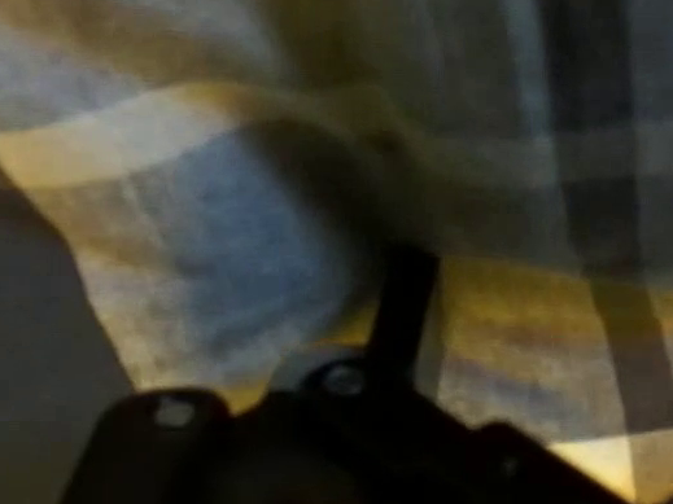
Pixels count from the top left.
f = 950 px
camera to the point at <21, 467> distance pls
I'd say 16.8 cm.
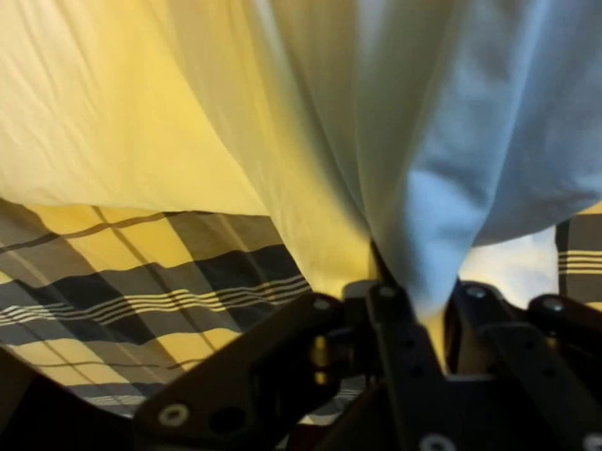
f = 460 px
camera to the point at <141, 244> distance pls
I'd say 60.6 cm.
